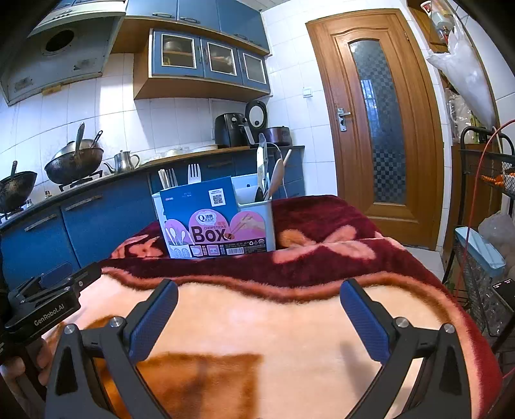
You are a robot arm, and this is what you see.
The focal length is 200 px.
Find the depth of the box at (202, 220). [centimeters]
Maybe 28.1 centimeters.
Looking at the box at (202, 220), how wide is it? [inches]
It measures about 4.6 inches.
